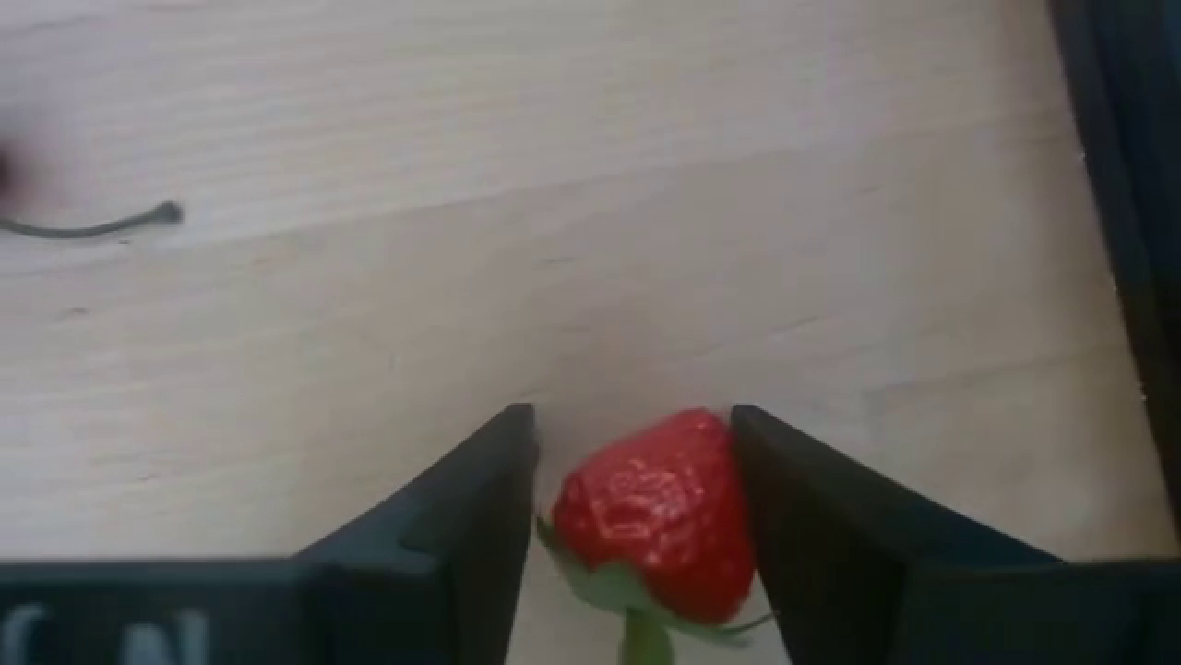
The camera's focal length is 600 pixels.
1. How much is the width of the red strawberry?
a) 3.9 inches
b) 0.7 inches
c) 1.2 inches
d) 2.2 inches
c)
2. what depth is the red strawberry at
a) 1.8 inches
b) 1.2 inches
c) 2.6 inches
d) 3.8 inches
d)
